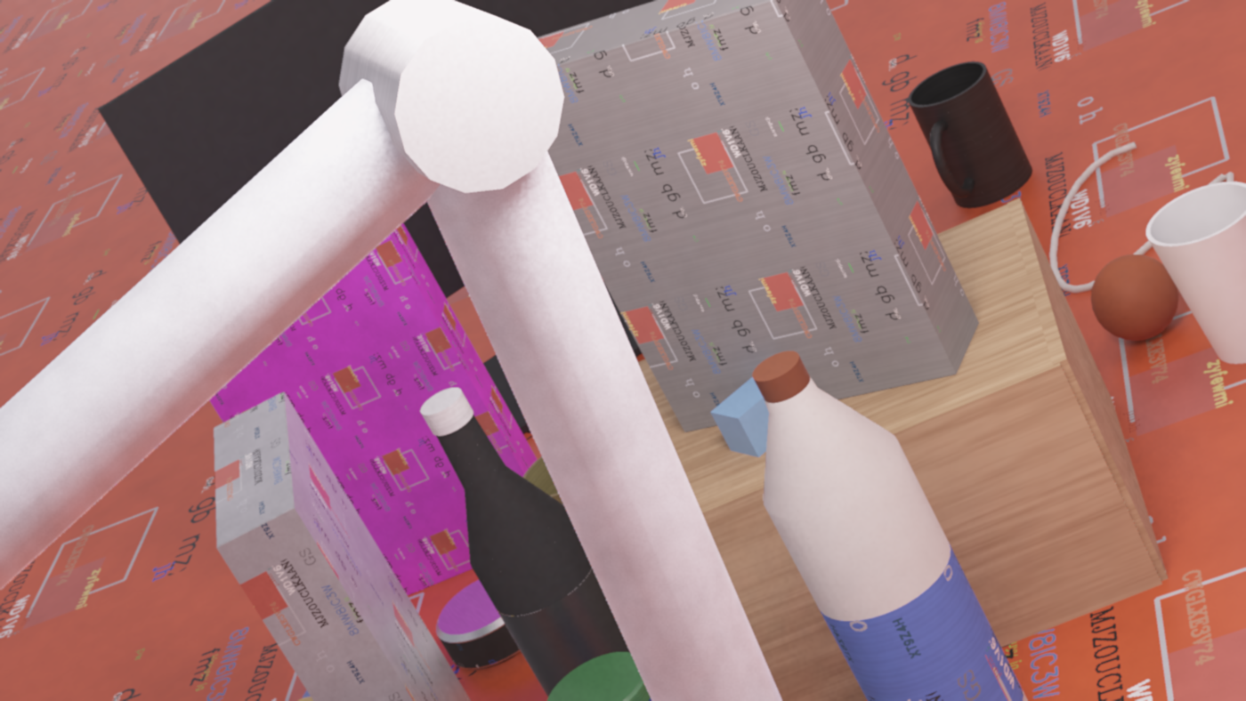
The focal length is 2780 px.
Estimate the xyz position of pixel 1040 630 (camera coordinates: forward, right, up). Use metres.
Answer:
(1.835, 0.276, -0.185)

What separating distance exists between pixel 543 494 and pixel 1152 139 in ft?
2.58

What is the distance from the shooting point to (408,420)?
2.23 metres

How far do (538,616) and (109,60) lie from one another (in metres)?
2.65

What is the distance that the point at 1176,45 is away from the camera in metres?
2.53

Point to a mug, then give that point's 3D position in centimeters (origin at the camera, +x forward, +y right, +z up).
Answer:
(970,134), at (239.7, 30.0, 18.6)

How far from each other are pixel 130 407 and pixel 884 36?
168.5 centimetres

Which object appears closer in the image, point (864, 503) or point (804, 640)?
point (864, 503)

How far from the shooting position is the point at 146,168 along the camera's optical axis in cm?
235.3

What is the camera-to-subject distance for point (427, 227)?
2470 mm

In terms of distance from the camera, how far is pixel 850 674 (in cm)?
185.3

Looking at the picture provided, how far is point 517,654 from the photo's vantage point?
6.990 ft

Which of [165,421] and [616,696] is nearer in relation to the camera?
[165,421]

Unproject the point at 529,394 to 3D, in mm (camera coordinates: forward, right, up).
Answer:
(1391, -47, -22)

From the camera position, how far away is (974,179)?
2.42 m

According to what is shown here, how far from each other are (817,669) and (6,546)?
68.7 cm

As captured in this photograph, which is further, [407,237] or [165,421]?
[407,237]

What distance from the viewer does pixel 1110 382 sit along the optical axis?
2.07 metres

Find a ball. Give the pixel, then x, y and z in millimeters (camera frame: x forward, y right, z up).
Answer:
[1134,297], at (2062, 379, 39)
